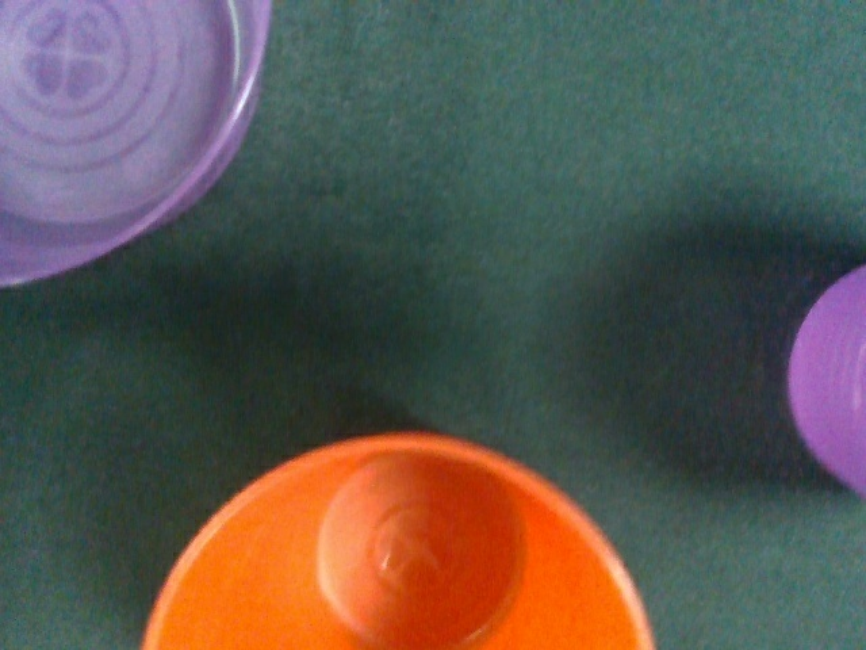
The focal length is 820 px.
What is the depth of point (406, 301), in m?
0.206
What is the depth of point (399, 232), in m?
0.206
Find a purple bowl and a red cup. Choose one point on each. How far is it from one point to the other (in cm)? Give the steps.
Purple bowl: pixel (96, 122), depth ≈ 20.6 cm
Red cup: pixel (405, 555), depth ≈ 20.5 cm
Difference across the image ≈ 13.2 cm
Depth difference = 20.6 − 20.5 = 0.1 cm
Total distance = √(difference across the image² + depth difference²) = √(13.2² + 0.1²) = 13.2 cm
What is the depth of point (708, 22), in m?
0.204
